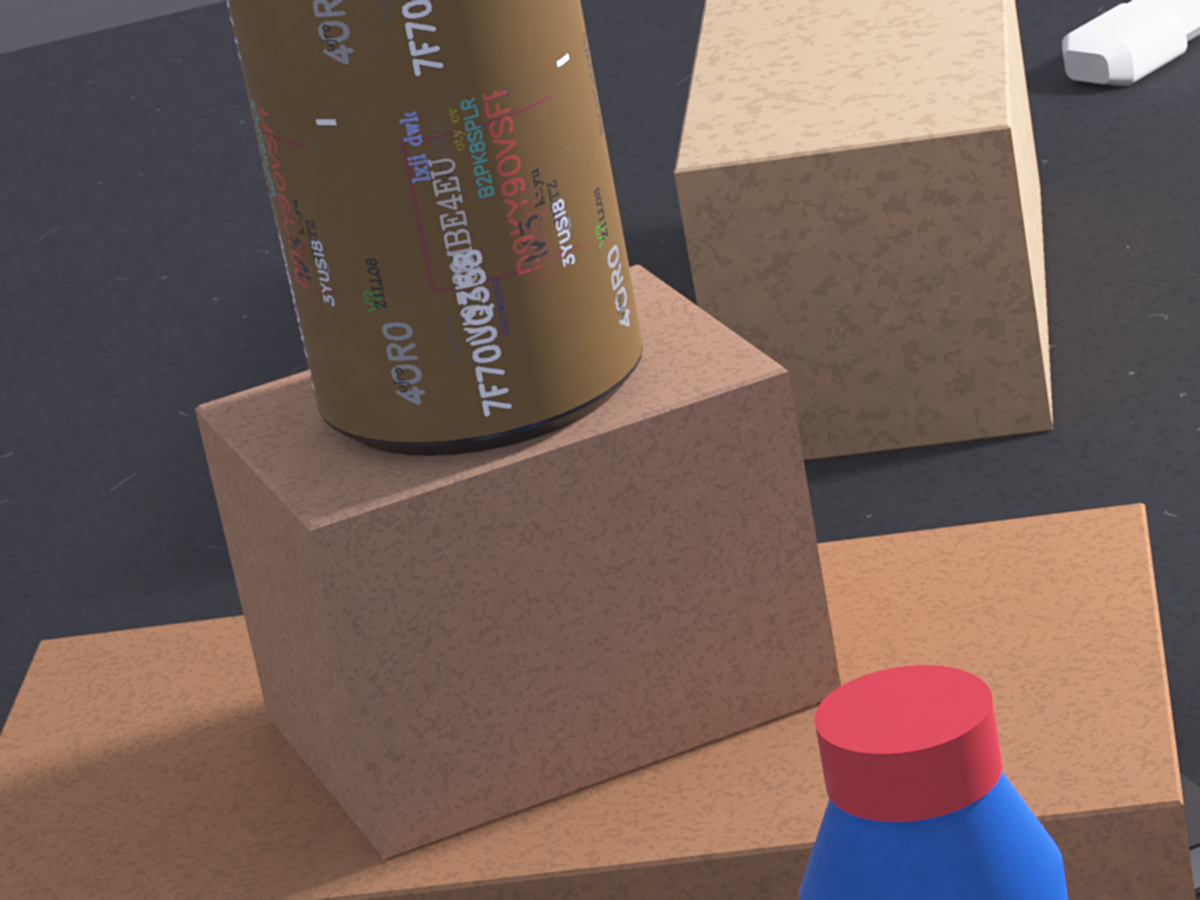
1. The box at (528, 585) is how far from the plug at (1130, 41)?
0.513 m
2. How far off is the box at (528, 585) from whoever took this picture?
0.759 m
3. Depth estimate for the plug at (1130, 41), please.
1.214 m
4. Which is nearer to us in this shot, the spot at (234, 130) or the spot at (384, 642)?
The spot at (384, 642)
5. Depth to the spot at (111, 615), please.
0.998 m
